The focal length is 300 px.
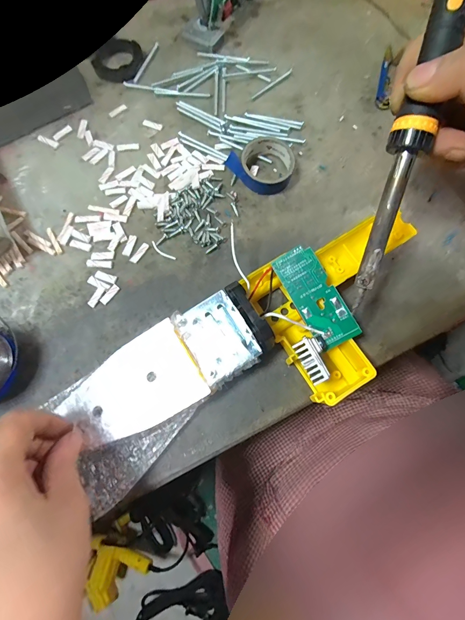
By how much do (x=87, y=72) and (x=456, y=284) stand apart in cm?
45.2

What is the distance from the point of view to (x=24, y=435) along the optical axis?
0.590ft

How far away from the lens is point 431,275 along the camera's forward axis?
0.270 meters

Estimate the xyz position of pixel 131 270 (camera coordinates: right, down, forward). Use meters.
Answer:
(-0.091, -0.036, 0.278)

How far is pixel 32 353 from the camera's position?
261mm

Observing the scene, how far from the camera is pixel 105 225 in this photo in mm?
291

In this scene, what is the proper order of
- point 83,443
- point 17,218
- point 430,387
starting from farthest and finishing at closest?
point 430,387 → point 17,218 → point 83,443

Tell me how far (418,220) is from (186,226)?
22.0 centimetres

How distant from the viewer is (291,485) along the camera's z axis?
1.133 feet

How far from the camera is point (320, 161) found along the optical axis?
1.009ft

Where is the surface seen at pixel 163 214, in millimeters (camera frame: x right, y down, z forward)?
(-65, -91, 289)

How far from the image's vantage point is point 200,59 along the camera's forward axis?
13.87 inches

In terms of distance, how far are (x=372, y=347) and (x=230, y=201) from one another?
0.611ft

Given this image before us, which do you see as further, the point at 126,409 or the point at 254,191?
the point at 254,191

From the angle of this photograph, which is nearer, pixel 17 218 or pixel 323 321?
pixel 323 321

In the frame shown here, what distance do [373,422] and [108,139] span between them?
17.24 inches

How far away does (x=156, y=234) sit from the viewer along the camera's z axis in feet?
0.944

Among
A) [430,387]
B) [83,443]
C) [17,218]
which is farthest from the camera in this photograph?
[430,387]

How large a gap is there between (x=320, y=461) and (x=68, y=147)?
1.439 feet

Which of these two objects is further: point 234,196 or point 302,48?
point 302,48

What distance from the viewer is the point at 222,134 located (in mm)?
317

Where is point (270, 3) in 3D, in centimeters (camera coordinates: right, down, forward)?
(4.9, -38.7, 37.6)

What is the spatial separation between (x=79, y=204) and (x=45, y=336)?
0.131m
